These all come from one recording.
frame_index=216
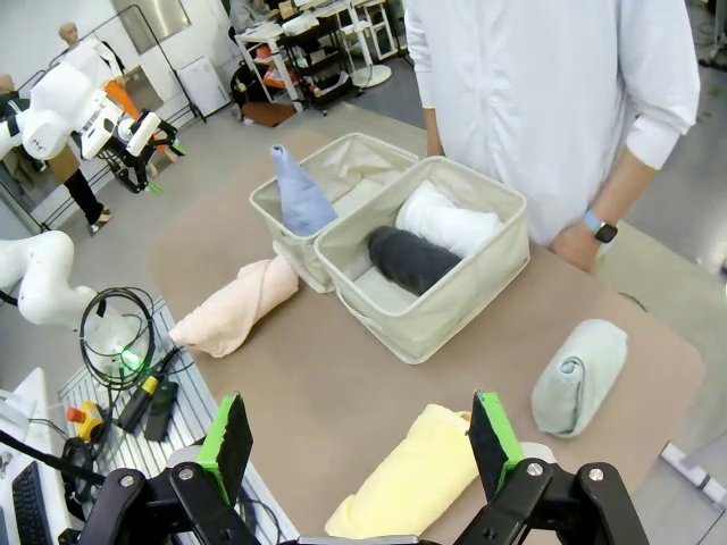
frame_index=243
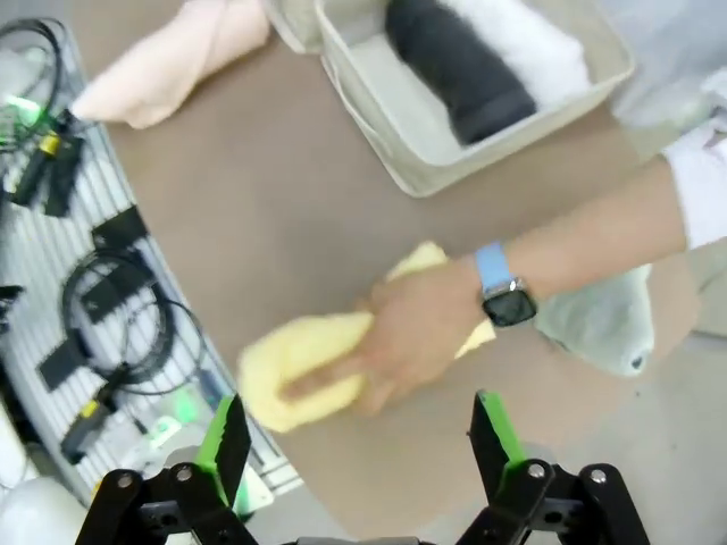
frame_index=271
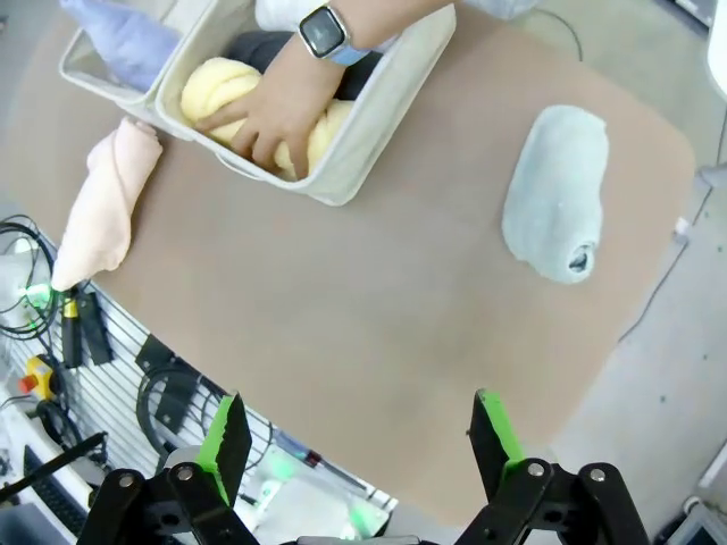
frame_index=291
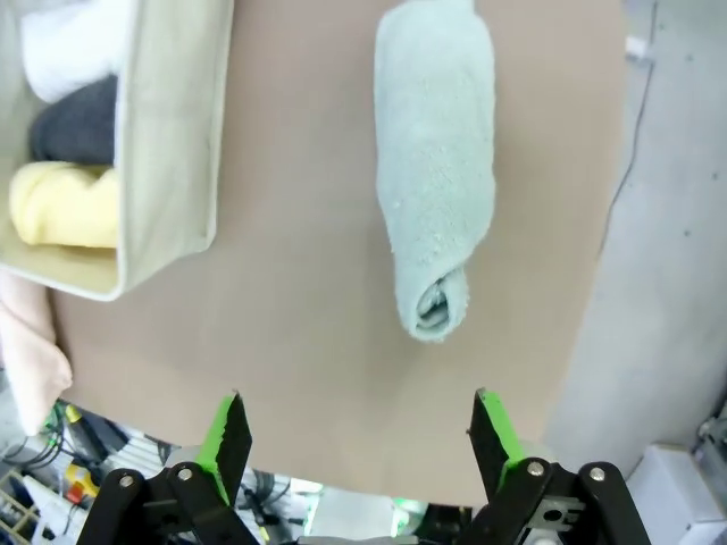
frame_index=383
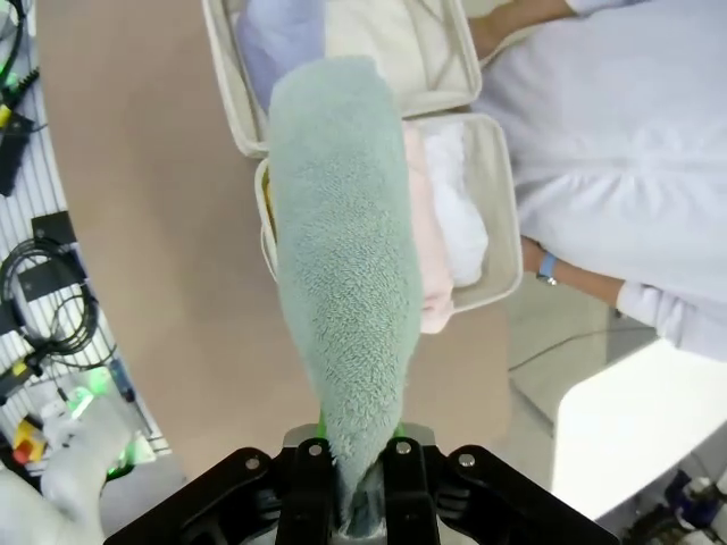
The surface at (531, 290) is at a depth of 5 feet.
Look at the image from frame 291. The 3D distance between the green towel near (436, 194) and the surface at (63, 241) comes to 1 foot.
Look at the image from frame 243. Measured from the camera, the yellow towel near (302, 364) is 1 foot away.
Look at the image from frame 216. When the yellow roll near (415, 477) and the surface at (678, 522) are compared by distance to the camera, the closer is the yellow roll near (415, 477).
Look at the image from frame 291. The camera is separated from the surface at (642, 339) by 4 feet.
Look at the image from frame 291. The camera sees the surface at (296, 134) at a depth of 1 foot.
